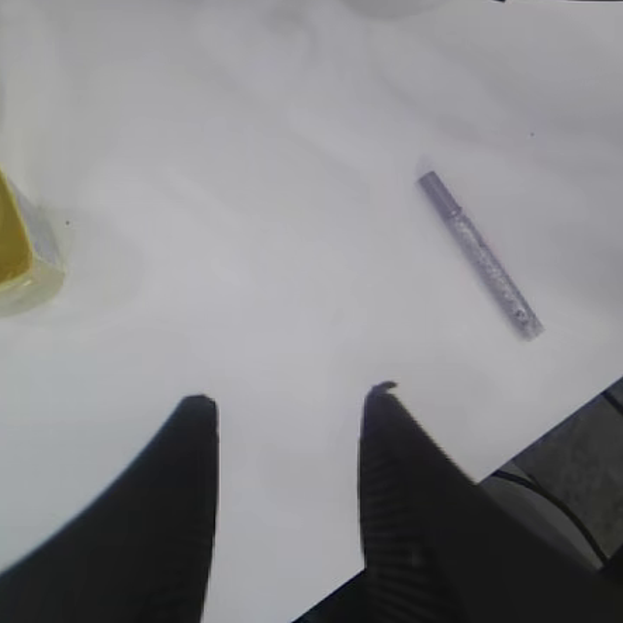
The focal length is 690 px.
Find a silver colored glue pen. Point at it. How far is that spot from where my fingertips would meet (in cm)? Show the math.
Where the fingertips would meet: pixel (290, 445), depth: about 12.0 cm
Silver colored glue pen: pixel (481, 256), depth: about 45.5 cm
Ahead = object depth - fingertip depth = 45.5 - 12.0 = 33.5 cm
Right of the fingertips: about 13.1 cm
Down from the fingertips: about -3.6 cm
Straight-line distance = sqrt(ahead^2 + right^2 + down^2) = sqrt(33.5^2 + 13.1^2 + (-3.6)^2) = 36.1 cm
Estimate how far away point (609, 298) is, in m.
0.478
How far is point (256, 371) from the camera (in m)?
0.431
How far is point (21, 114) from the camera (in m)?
0.423
